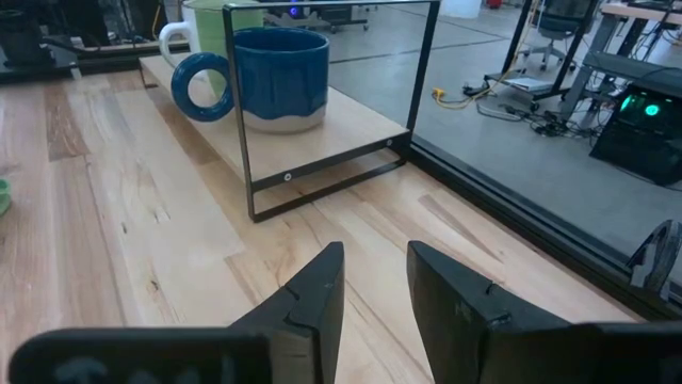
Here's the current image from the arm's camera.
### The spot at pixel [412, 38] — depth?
around 14.0 feet

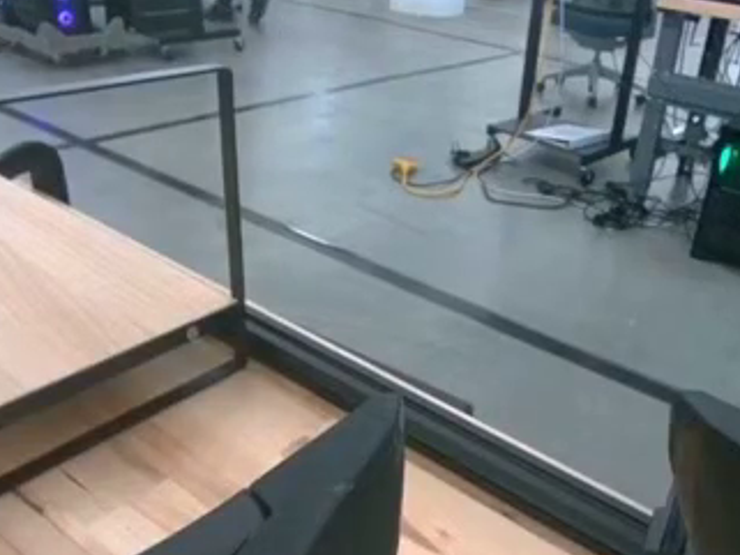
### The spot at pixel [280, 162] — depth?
around 10.9 feet

